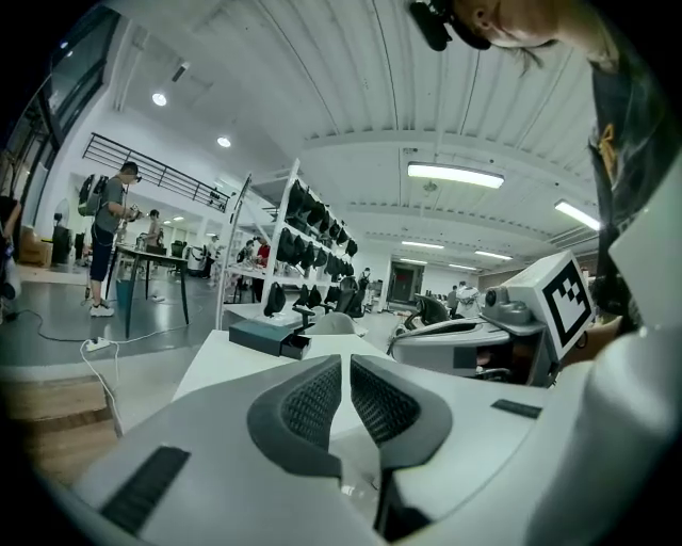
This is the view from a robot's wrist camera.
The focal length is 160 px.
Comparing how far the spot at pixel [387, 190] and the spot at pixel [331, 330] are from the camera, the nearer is the spot at pixel [331, 330].
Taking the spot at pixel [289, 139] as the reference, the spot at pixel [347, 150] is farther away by 0.27 m.
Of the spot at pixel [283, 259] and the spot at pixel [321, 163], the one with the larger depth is the spot at pixel [321, 163].
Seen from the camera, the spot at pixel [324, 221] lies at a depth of 1.66 m.
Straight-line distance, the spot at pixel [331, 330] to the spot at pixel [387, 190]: 2.69 m.
